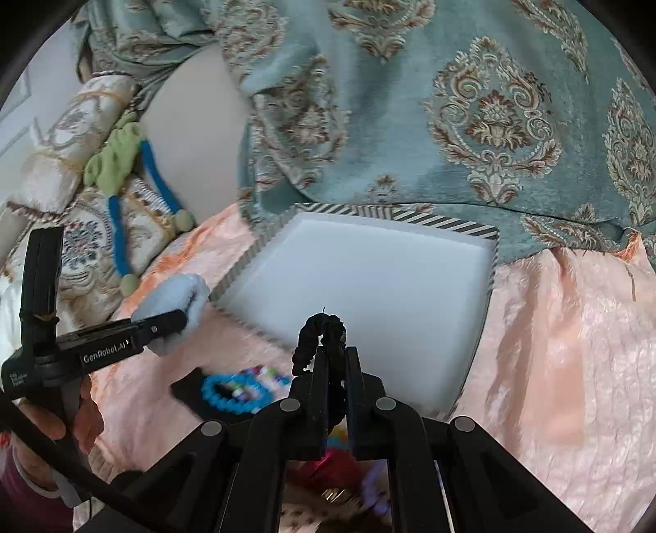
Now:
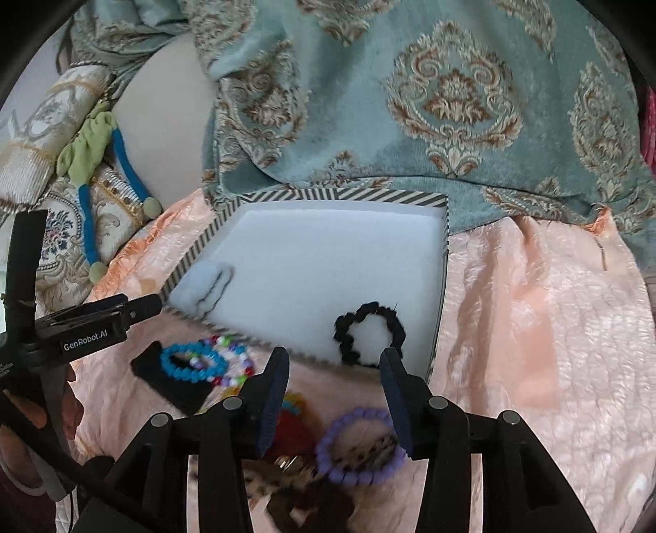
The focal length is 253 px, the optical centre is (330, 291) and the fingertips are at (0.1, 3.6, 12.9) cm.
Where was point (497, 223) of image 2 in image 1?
[537, 257]
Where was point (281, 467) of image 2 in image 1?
[328, 499]
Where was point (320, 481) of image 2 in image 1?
[365, 512]
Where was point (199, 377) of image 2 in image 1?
[244, 409]
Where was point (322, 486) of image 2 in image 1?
[365, 518]
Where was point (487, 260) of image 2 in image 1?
[527, 298]
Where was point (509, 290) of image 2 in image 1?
[546, 327]
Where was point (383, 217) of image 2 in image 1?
[431, 243]
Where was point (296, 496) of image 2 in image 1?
[342, 526]
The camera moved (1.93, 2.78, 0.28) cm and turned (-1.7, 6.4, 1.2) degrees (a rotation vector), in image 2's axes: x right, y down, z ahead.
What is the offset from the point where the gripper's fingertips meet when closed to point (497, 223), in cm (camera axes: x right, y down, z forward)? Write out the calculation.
Match in image 1: (537, 257)
Lens distortion: too large to triangulate
Estimated depth ≈ 24.2 cm
Right of the camera ≈ 19.6 cm
Down from the camera ≈ -8.0 cm
From the fingertips = (right, down, depth) - fingertips = (19.6, -8.0, 24.2) - (0.1, 3.6, 12.9) = (19.5, -11.6, 11.3) cm
Between the fingers? no
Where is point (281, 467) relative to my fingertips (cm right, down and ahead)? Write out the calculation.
Match in image 1: (328, 499)
Lens distortion: too large to triangulate
Estimated depth ≈ 14.0 cm
Right of the camera ≈ -3.3 cm
Down from the camera ≈ 12.0 cm
From the fingertips = (right, down, depth) - fingertips = (-3.3, 12.0, 14.0) - (0.1, 3.6, 12.9) = (-3.4, 8.4, 1.1) cm
Between the fingers? no
